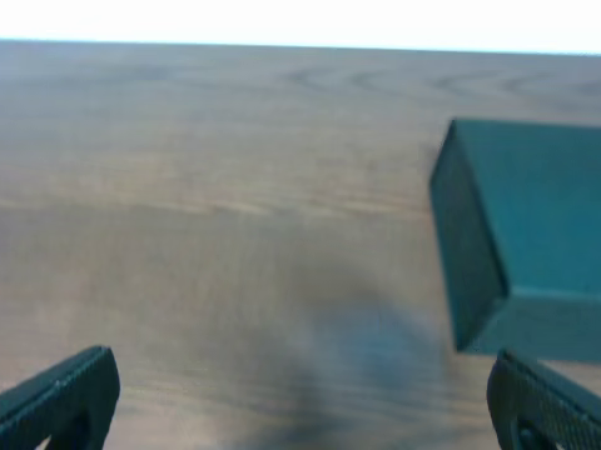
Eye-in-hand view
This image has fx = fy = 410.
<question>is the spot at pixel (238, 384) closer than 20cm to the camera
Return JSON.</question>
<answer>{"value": false}</answer>
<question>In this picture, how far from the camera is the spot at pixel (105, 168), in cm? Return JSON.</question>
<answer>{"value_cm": 41.8}</answer>
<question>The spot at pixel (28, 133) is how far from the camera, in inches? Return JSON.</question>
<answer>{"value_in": 17.9}</answer>
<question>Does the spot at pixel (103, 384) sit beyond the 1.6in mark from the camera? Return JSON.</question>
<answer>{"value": true}</answer>
